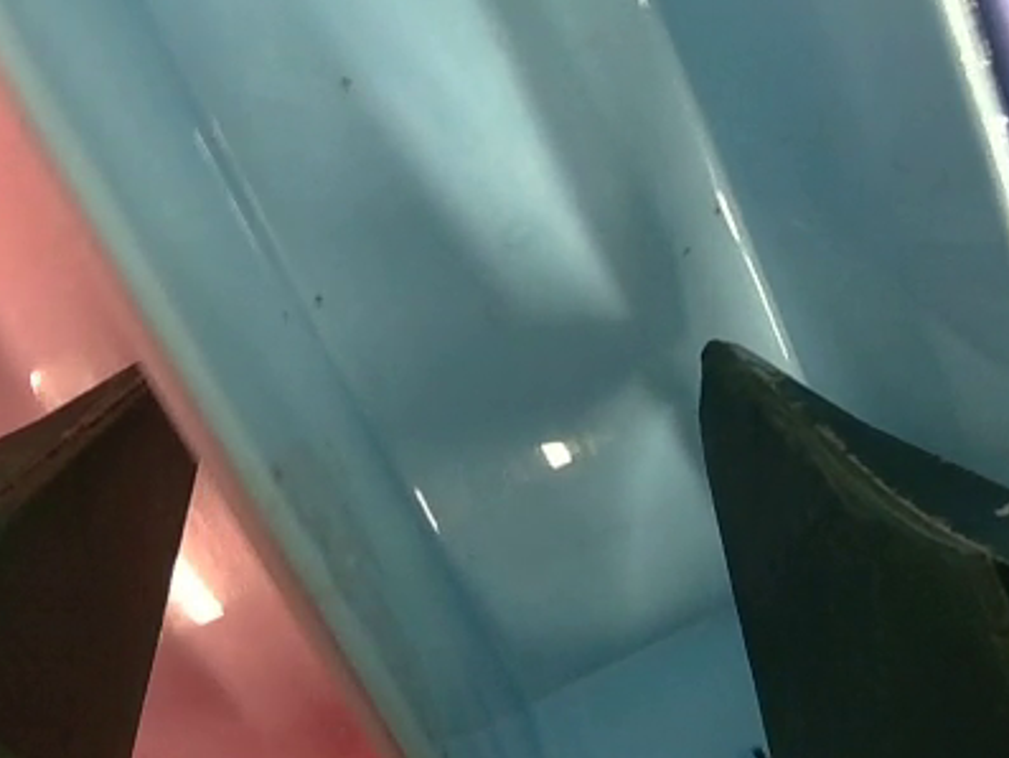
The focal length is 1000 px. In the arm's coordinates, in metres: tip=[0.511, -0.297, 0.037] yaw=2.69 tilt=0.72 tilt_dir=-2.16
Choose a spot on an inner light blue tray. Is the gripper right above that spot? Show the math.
Inner light blue tray: at (474, 16)
Where the gripper would land: (440, 353)
Offset right in the picture: about 0.006 m
Offset up in the picture: about 0.052 m
Picture right, in the arm's axes = (cos(yaw), sin(yaw)) = (cos(2.69), sin(2.69)) = (-0.900, 0.436)
Picture up, in the arm's axes = (-sin(yaw), cos(yaw)) = (-0.436, -0.900)
Move = offset right * picture right + offset up * picture up = 0.006 * (-0.900, 0.436) + 0.052 * (-0.436, -0.900) = (-0.028, -0.044) m
Target = tip + move = (0.511, -0.297) + (-0.028, -0.044) = (0.483, -0.341) m
Distance to move = sqrt((-0.028)^2 + (-0.044)^2) = 0.052 m
Lined up (within 0.02 m)? 0.052 >= 0.02, so no
